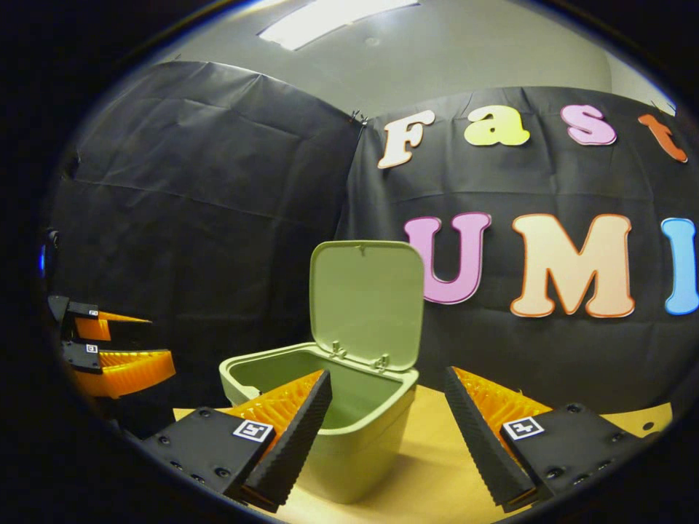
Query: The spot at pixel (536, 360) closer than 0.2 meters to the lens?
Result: No.
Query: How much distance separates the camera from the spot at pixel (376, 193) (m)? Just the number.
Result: 0.993
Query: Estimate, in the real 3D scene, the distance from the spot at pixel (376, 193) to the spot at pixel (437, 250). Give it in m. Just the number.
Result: 0.420
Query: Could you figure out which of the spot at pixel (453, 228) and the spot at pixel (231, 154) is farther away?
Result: spot at pixel (231, 154)
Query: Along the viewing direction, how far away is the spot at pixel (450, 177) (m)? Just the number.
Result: 0.749
